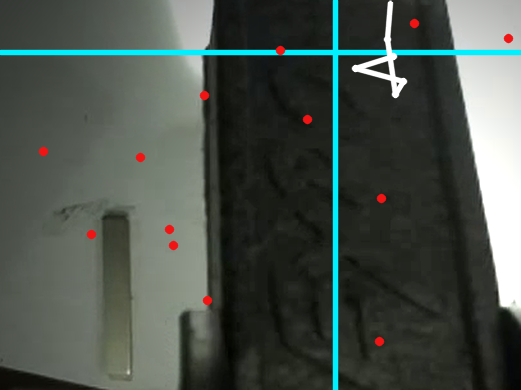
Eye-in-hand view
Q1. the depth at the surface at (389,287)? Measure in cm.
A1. Depth: 15.9cm.

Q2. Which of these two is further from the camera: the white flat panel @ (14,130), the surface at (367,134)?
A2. That's the white flat panel @ (14,130).

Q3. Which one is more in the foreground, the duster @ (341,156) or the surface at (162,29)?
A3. The duster @ (341,156).

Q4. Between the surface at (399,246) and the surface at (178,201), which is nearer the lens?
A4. The surface at (399,246).

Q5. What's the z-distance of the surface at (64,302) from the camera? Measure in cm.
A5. Close to 35.0cm.

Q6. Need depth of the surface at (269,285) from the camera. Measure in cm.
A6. 15.8cm, roughly.

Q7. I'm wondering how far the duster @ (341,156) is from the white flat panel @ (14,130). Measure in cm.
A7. Somewhere around 20.5cm.

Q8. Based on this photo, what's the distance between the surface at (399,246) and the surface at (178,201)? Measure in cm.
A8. Looks like 18.7cm.

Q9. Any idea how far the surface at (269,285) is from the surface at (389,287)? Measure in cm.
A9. My estimate is 2.0cm.

